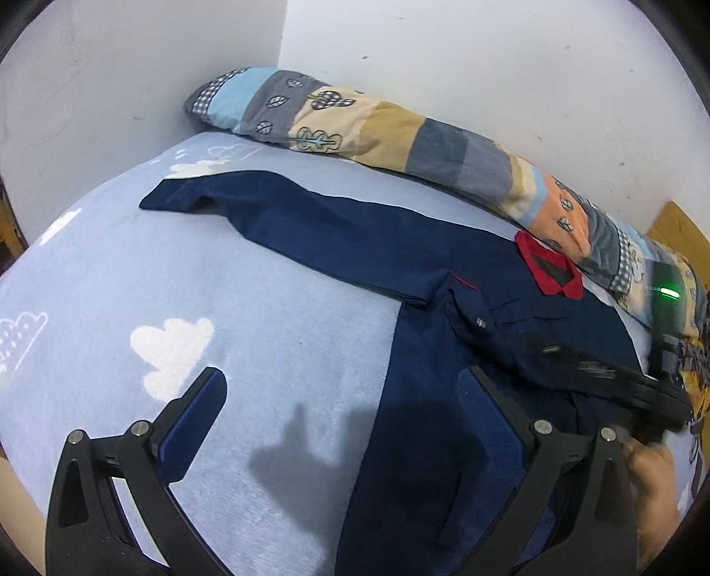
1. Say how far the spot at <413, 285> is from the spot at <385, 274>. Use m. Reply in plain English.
The real-world distance between the spot at <413, 285> and the spot at <385, 274> is approximately 0.035m.
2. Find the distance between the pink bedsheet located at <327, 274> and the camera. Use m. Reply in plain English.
I can't tell, because I don't see any pink bedsheet.
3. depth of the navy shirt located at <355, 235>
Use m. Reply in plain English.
The camera's distance to the navy shirt located at <355, 235> comes out to 0.359m.
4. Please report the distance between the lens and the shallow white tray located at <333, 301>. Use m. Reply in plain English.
I can't answer that: there isn't a shallow white tray in the photo.
